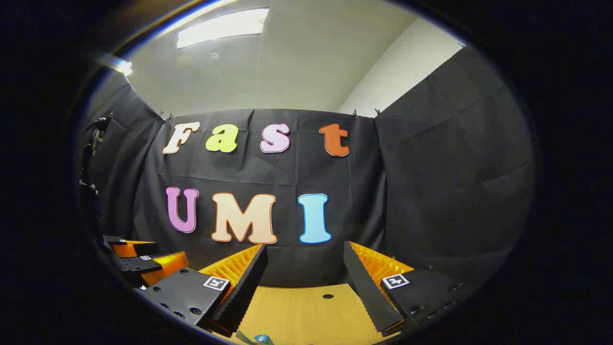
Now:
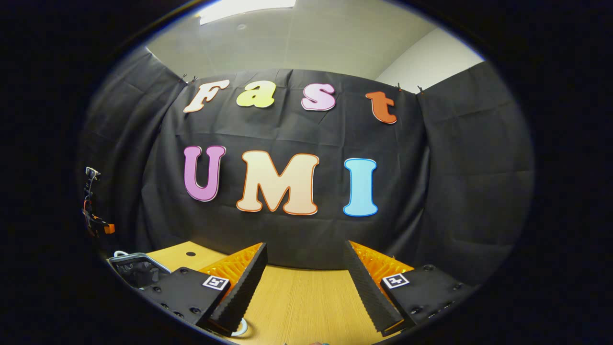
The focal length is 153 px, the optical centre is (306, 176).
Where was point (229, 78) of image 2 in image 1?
[200, 119]
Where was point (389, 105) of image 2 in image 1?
[342, 137]
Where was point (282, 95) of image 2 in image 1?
[244, 139]
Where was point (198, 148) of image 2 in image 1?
[177, 189]
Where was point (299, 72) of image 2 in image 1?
[259, 112]
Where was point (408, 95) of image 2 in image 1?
[365, 121]
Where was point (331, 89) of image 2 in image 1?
[286, 129]
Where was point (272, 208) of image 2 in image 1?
[239, 238]
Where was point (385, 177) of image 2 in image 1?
[338, 207]
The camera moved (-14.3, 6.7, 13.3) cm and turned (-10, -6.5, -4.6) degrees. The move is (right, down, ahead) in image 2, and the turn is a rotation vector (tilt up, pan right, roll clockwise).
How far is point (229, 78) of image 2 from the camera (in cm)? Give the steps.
In image 1: (200, 119)
Lens distortion: too large to triangulate
Depth by eye ≈ 80.0 cm
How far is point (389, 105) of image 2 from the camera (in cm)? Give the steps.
In image 1: (342, 137)
Lens distortion: too large to triangulate
Depth by eye ≈ 81.3 cm
